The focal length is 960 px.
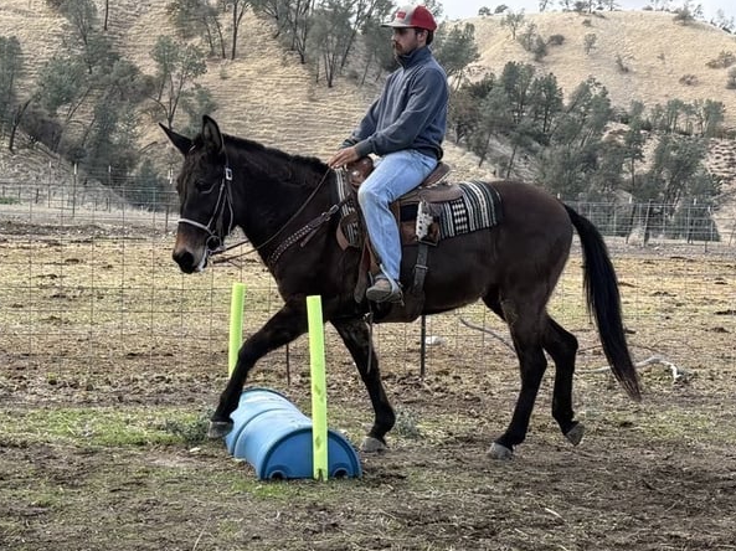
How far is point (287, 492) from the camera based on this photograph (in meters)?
5.59

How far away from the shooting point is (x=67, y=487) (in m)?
5.64

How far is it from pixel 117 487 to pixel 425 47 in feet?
11.5

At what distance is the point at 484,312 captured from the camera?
50.7 ft

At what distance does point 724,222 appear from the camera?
5782 centimetres

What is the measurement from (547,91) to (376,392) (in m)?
67.1

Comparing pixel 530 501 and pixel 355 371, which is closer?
pixel 530 501

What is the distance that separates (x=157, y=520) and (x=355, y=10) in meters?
74.6

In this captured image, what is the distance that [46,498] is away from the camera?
17.7 ft

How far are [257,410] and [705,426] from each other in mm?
3909

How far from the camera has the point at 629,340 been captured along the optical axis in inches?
493

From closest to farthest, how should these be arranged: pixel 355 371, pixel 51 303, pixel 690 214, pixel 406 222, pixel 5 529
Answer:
pixel 5 529, pixel 406 222, pixel 355 371, pixel 51 303, pixel 690 214

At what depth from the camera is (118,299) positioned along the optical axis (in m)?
14.8

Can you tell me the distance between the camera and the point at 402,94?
21.1ft

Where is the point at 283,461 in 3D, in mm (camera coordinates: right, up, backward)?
(-513, -1128, -5808)

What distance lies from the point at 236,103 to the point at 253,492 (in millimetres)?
68238

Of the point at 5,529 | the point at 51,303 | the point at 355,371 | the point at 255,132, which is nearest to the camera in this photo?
the point at 5,529

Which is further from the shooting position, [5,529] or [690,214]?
[690,214]

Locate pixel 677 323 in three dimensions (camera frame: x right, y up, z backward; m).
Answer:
(4.74, -0.73, -14.57)

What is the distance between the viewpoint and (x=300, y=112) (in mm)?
69555

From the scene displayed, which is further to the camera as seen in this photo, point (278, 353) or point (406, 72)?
point (278, 353)

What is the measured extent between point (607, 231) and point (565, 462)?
30.3 meters

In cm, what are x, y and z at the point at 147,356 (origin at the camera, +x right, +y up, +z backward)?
(-239, -88, -1040)
